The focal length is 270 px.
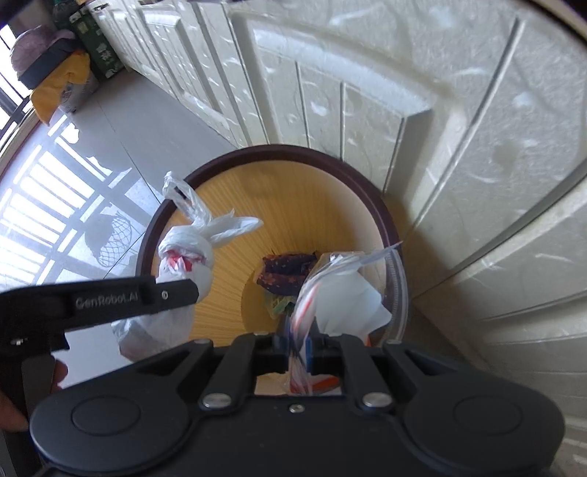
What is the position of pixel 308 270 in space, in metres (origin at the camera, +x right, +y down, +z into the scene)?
(0.014, 0.025, 0.431)

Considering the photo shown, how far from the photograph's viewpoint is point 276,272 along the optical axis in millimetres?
439

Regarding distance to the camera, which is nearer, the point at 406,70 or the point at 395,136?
the point at 406,70

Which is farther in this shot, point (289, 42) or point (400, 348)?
point (289, 42)

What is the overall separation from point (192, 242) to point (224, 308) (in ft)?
0.672

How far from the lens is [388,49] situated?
11.1 cm

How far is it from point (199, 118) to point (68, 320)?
0.735m

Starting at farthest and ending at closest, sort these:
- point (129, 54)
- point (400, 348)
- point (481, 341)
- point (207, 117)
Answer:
point (129, 54) → point (207, 117) → point (481, 341) → point (400, 348)

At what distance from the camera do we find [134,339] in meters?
0.151

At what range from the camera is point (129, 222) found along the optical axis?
0.580m

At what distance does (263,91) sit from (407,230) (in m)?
0.211

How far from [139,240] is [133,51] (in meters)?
0.610

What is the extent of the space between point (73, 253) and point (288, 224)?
66.3 cm

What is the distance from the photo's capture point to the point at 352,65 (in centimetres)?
14.2

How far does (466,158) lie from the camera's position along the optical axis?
5.07 inches

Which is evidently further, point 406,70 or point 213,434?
point 406,70

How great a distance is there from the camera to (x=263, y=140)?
0.372 metres

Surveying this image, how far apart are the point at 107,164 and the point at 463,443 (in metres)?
0.954

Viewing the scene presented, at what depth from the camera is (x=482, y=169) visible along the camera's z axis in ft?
0.405

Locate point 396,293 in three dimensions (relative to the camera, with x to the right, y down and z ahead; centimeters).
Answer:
(7.4, 3.0, 20.0)

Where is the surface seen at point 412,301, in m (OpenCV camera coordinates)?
(0.168, 0.070, 0.379)

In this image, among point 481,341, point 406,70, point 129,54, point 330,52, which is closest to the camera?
point 406,70

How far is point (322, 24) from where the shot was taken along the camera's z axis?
126 mm
